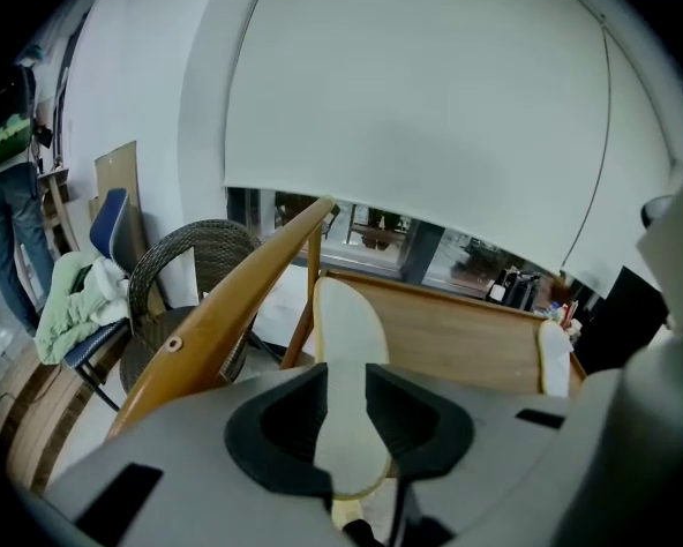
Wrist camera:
* **depth of the spot at pixel (487, 337):** 26.4 centimeters.
* **Euclidean distance the spot at pixel (411, 234) to the spot at pixel (487, 337):** 64.3 centimeters.
* **camera depth of the spot at pixel (488, 327):** 28.5 centimeters.
